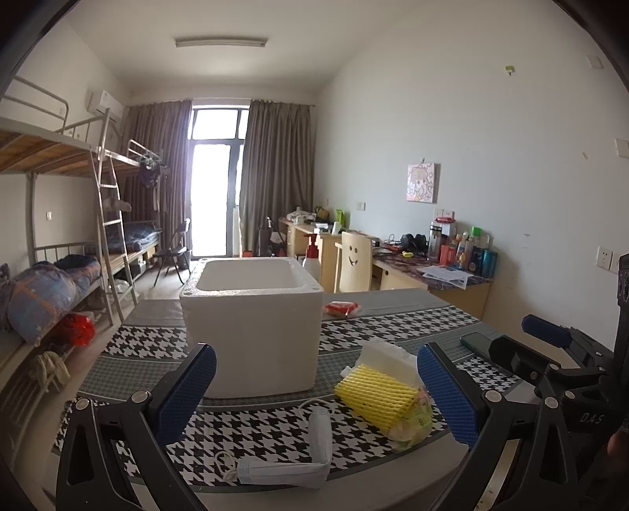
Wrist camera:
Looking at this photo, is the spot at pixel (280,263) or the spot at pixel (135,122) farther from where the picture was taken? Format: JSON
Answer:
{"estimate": "spot at pixel (135,122)"}
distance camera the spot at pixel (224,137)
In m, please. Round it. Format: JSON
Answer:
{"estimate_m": 3.34}
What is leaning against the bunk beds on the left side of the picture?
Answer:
A ladder
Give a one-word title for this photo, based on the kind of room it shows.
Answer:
Dormitory
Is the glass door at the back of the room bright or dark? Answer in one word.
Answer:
Bright
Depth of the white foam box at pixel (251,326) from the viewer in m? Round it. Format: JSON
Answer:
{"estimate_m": 0.27}
